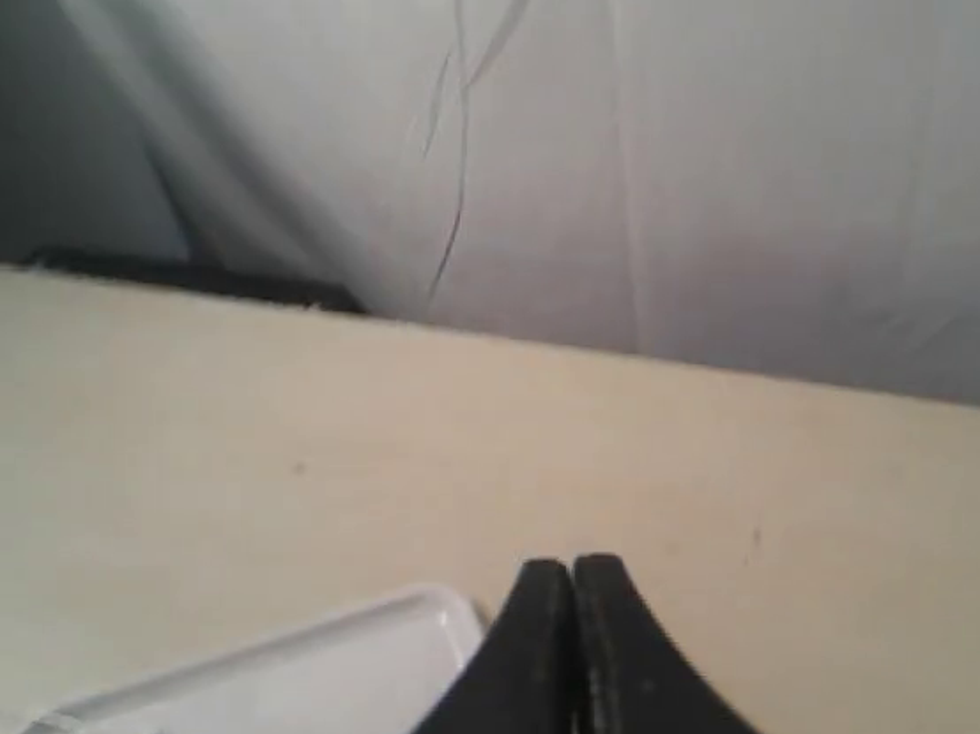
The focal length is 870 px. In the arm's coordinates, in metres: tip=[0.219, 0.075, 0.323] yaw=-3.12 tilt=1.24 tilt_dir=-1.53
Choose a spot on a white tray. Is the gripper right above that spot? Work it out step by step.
White tray: at (324, 697)
Where the gripper would land: below the picture
Error right in the picture ≈ -0.150 m
Error up in the picture ≈ 0.205 m
Picture right, in the arm's axes = (cos(yaw), sin(yaw)) = (cos(-3.12), sin(-3.12)) = (-1.000, -0.022)
Picture up, in the arm's axes = (-sin(yaw), cos(yaw)) = (0.022, -1.000)
Move = error right · picture right + error up · picture up = -0.150 · (-1.000, -0.022) + 0.205 · (0.022, -1.000) = (0.155, -0.202) m
Target = tip + move = (0.219, 0.075) + (0.155, -0.202) = (0.374, -0.127) m
Length of the move = √(0.155² + (-0.202)²) = 0.255 m
Lined up (within 0.02 m)? 0.255 ≥ 0.02, so no
